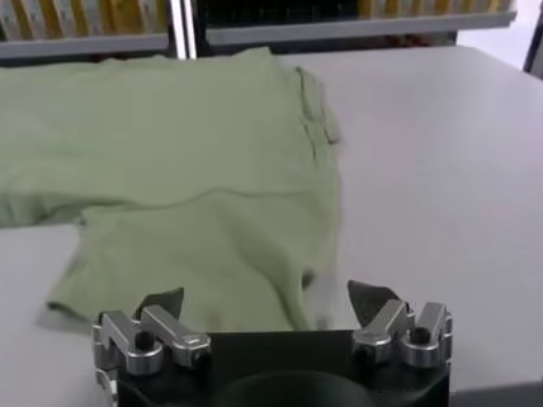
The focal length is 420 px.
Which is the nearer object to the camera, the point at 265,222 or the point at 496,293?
the point at 496,293

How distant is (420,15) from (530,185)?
992 mm

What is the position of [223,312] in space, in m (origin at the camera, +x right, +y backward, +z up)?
(-0.030, -0.260, -0.068)

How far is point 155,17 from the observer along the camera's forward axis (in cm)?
110.5

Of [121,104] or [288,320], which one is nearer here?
[288,320]

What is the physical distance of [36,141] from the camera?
44.6 cm

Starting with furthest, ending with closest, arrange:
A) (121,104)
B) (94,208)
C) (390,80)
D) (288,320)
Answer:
(390,80)
(121,104)
(94,208)
(288,320)

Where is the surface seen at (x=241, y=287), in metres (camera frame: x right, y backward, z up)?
(-0.020, -0.277, -0.055)

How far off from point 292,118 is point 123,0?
846 millimetres

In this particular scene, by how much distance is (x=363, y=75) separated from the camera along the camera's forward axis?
0.61 meters

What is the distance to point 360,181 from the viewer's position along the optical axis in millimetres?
384

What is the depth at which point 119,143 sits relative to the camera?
0.44 meters

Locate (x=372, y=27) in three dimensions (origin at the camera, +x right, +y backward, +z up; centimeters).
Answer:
(27.9, -117.6, 49.0)

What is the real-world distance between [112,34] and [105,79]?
62.5 cm

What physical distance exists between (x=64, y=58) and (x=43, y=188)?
1126 millimetres

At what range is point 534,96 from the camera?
544mm

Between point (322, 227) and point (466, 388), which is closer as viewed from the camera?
point (466, 388)

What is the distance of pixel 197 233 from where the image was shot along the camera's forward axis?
31.7 cm

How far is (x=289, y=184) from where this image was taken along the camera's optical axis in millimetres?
380

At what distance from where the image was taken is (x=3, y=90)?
1.883 feet

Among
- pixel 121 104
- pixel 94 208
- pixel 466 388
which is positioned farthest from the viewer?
pixel 121 104

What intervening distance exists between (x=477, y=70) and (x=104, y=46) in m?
0.92

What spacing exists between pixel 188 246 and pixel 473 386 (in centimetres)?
19.8
